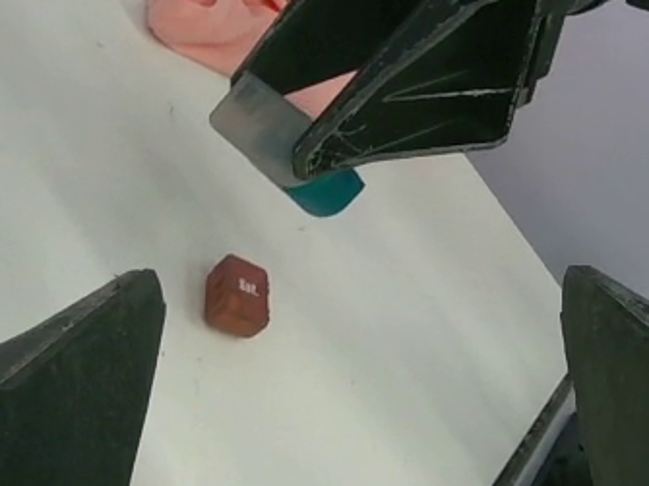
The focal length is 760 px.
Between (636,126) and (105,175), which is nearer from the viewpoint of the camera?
(105,175)

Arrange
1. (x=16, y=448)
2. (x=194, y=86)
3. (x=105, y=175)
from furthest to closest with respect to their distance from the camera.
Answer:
1. (x=194, y=86)
2. (x=105, y=175)
3. (x=16, y=448)

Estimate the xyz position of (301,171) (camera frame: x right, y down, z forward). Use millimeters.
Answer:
(-7, -24, 250)

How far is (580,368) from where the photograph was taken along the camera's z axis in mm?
133

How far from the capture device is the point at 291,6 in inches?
10.43

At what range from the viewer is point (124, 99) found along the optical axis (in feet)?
1.49

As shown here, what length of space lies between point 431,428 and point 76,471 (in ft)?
1.29

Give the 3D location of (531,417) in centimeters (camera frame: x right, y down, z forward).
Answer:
(15.5, 13.0, 56.6)

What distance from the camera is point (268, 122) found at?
0.25 metres

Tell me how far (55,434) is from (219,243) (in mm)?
343

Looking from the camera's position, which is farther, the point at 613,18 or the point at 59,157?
the point at 613,18

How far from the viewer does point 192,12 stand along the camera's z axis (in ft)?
1.62

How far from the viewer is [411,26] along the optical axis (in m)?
0.23

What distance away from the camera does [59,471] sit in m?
0.10

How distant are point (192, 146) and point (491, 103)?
251 millimetres

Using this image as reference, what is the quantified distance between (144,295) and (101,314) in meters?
0.02

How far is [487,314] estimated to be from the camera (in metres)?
0.61

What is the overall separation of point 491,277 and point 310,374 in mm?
270

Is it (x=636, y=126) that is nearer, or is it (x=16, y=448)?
(x=16, y=448)

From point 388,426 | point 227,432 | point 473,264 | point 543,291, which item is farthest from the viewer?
point 543,291

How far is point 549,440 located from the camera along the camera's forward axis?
56.3 centimetres

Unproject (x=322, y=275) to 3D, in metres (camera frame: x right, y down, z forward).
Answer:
(-0.001, 0.021, 0.490)

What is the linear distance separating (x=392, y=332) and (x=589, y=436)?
38.0cm
